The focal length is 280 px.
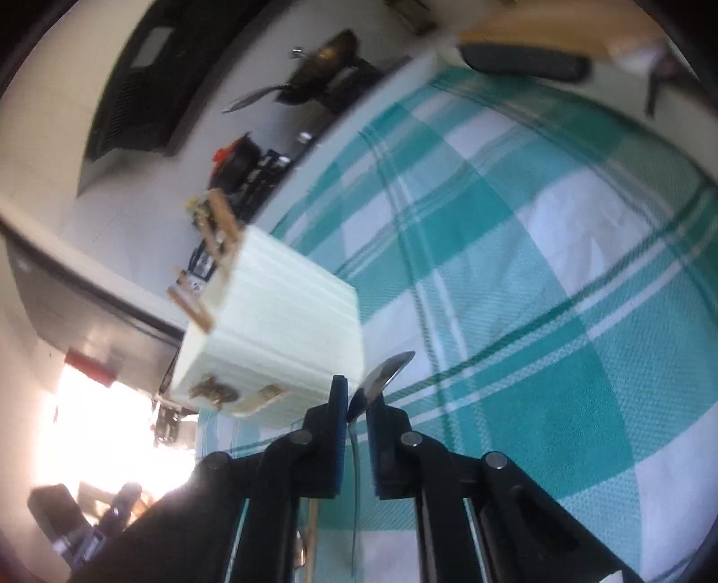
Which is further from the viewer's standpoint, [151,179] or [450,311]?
[151,179]

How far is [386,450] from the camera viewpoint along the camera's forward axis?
7.9 cm

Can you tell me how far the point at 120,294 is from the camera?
656 mm

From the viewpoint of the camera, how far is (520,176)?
6.80 inches

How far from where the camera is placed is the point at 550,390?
0.112m

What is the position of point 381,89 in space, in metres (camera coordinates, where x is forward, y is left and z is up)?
(0.408, -0.053, 0.431)

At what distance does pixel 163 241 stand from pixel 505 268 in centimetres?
114.0

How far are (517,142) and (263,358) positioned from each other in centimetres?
27.6

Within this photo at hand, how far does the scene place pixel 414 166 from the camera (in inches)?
11.73

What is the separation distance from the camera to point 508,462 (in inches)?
2.47

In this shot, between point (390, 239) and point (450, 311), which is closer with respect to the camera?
point (450, 311)

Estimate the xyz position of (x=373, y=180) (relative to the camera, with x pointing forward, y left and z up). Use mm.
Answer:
(363, -26, 186)

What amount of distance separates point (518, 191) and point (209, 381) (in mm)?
268

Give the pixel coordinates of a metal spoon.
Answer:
[382, 377]

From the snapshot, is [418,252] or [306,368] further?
[418,252]

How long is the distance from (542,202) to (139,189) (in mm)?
1376

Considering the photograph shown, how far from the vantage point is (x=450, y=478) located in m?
0.060

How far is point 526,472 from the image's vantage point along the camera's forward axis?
102 mm
